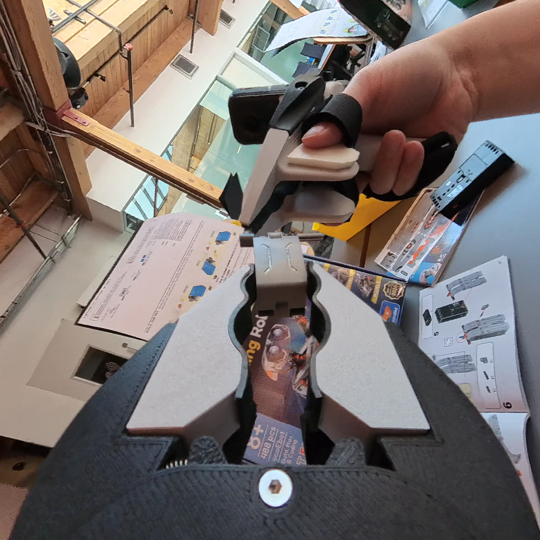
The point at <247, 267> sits 13.0 cm from the camera.
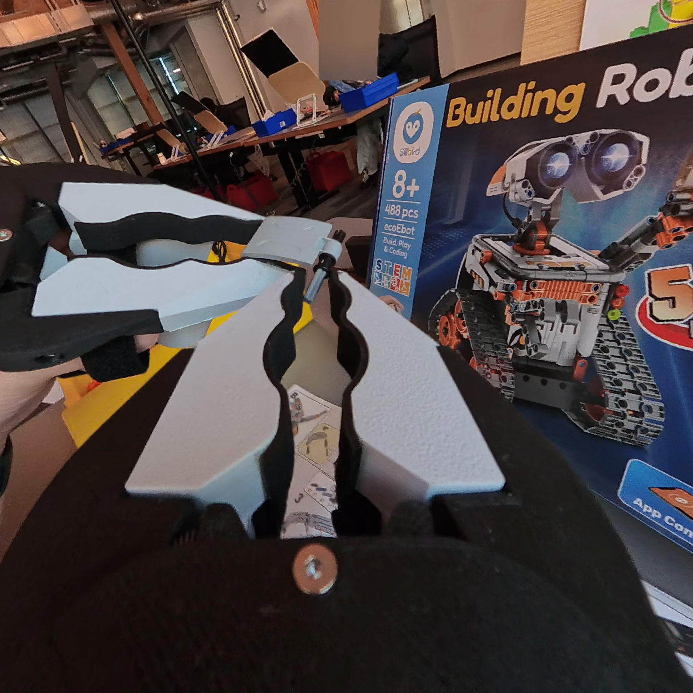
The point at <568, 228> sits 20.5 cm from the camera.
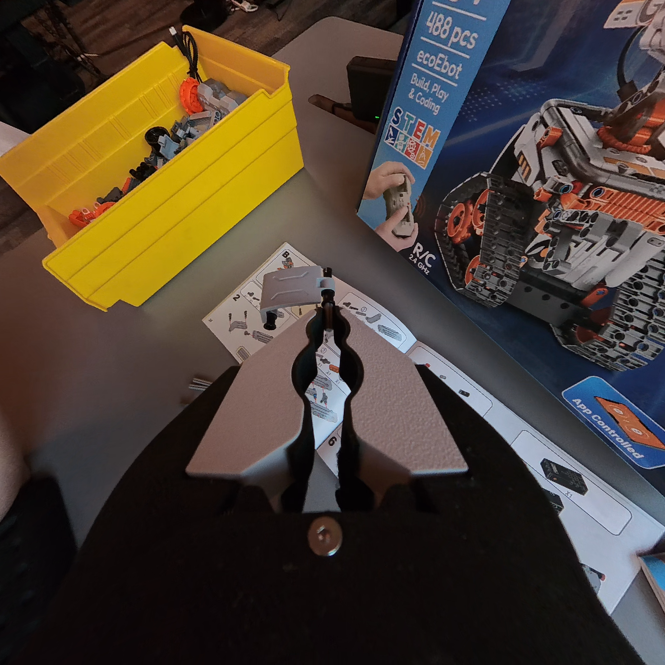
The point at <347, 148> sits 36.2 cm from the camera.
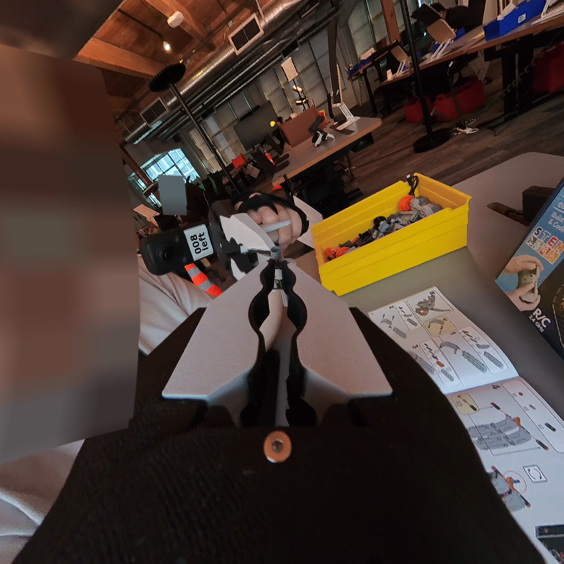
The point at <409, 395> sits 6.4 cm from the camera.
